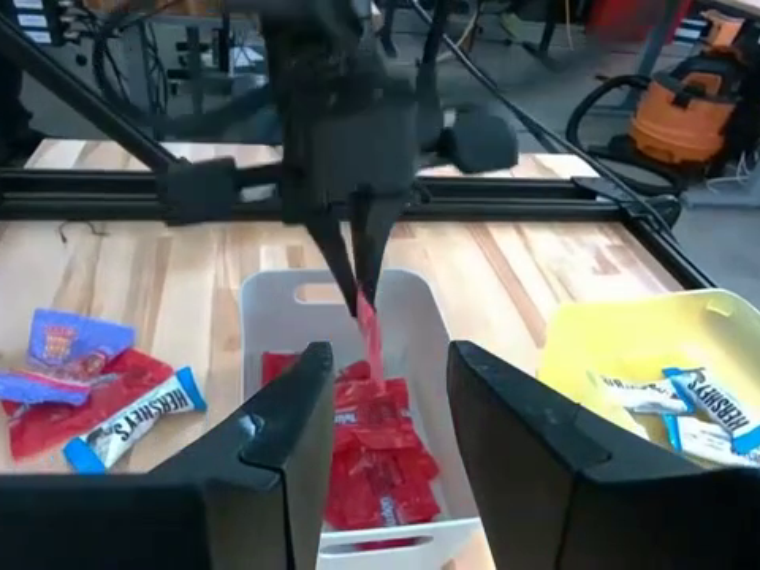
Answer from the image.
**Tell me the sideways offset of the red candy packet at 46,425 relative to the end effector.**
The arm's lateral step to align the jaws with the red candy packet at 46,425 is 217 mm to the left.

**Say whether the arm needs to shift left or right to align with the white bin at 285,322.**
The white bin is positioned to the gripper's left.

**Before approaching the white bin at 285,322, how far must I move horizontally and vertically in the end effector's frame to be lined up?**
The alignment correction needed for the white bin at 285,322 in the gripper frame is 64 mm to the left and 116 mm down.

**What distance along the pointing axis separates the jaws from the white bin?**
Ignoring sideways offset, the white bin is ahead of the fingertips along the tool axis by 267 mm.

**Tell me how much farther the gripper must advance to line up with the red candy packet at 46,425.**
The gripper's remaining advance to be level with the red candy packet at 46,425 is 191 mm.

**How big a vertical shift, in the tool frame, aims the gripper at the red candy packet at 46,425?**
In gripper coordinates, the vertical delta from the gripper's pointing axis to the red candy packet at 46,425 is 156 mm down.

